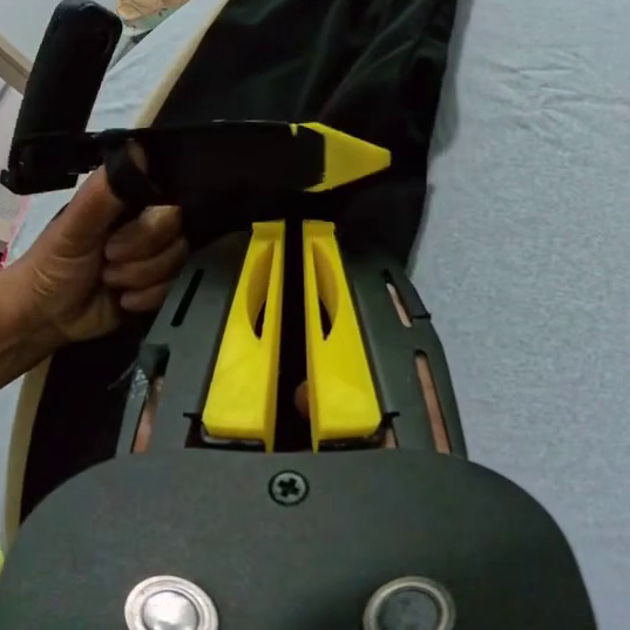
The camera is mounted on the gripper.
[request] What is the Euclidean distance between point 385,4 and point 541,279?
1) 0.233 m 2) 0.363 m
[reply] 2)
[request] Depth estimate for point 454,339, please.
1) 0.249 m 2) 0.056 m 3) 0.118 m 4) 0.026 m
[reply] 1)
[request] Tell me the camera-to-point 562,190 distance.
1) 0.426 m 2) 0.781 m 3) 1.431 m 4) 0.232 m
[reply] 4)
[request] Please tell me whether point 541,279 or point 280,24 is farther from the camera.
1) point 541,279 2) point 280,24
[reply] 2)
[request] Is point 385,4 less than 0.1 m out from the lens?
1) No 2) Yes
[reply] 1)
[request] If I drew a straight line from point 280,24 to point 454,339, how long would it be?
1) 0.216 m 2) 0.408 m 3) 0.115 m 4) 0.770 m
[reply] 2)
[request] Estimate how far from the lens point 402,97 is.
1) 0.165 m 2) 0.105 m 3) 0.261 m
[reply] 3)
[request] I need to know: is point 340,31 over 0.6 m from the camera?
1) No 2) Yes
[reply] 1)
